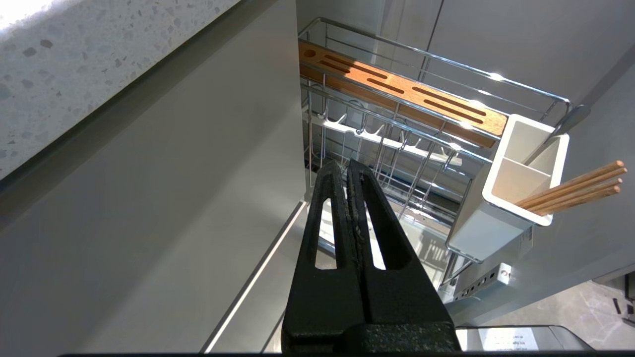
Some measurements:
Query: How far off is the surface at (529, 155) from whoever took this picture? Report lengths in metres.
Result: It's about 0.447 metres away.
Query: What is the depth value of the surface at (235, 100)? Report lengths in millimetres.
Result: Estimated at 252 millimetres.
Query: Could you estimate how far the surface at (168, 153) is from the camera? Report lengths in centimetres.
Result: About 21.1 centimetres from the camera.
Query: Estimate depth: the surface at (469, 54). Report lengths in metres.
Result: Depth: 0.580 metres.
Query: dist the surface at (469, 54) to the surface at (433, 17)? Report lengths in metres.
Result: My estimate is 0.094 metres.
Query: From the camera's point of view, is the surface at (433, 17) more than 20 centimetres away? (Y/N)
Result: Y.
